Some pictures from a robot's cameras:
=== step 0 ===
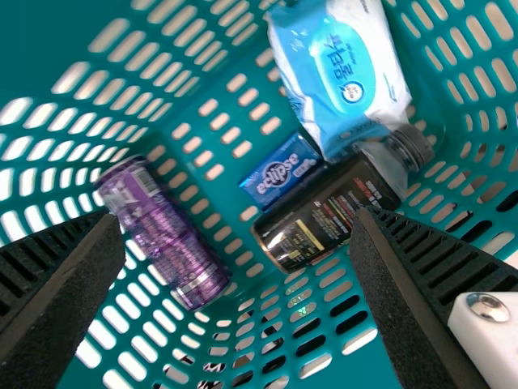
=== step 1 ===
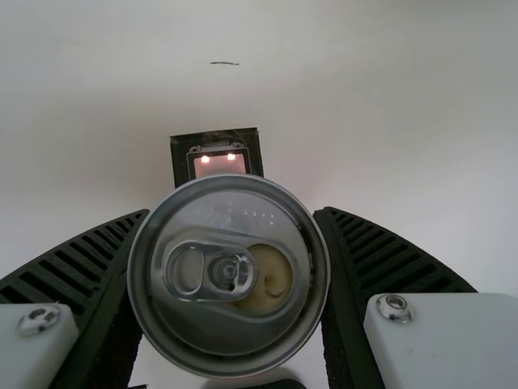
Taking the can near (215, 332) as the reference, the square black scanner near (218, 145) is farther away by 16.3 cm.
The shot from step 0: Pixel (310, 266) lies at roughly 29.0 cm from the camera.
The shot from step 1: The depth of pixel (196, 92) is 25.3 cm.
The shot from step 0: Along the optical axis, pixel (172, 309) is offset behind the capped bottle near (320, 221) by 4.2 cm.
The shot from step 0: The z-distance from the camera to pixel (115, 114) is 24.1 cm.
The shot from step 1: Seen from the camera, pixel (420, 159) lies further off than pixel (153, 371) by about 3.6 cm.
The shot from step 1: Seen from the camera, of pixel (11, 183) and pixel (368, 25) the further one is pixel (368, 25).
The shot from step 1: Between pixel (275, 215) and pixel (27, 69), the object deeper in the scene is pixel (27, 69).
